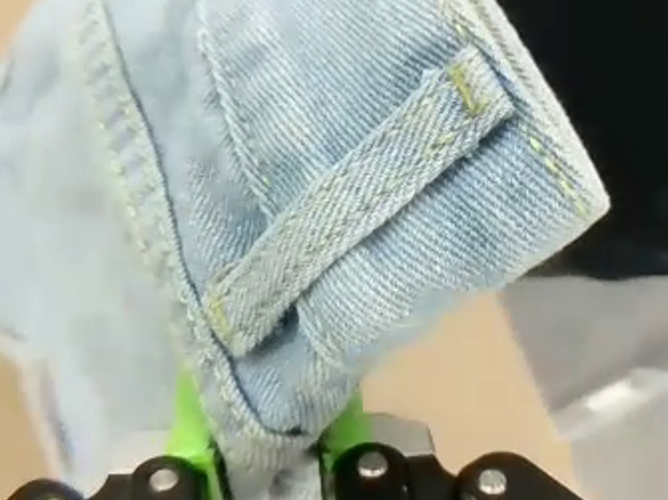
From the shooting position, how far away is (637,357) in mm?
1509

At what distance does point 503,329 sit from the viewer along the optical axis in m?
0.468

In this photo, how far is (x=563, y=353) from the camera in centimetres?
146.8

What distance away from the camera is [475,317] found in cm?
46.2

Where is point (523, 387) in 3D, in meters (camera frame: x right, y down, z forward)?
(0.127, 0.095, 0.474)

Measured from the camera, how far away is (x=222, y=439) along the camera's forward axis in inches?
4.41

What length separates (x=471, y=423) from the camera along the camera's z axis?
1.524 feet

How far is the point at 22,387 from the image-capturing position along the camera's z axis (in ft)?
1.300

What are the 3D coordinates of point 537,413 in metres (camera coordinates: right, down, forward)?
(0.138, 0.115, 0.478)

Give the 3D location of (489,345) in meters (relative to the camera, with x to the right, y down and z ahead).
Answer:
(0.101, 0.064, 0.466)

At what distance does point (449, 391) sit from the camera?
460mm

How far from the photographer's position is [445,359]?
1.502 ft
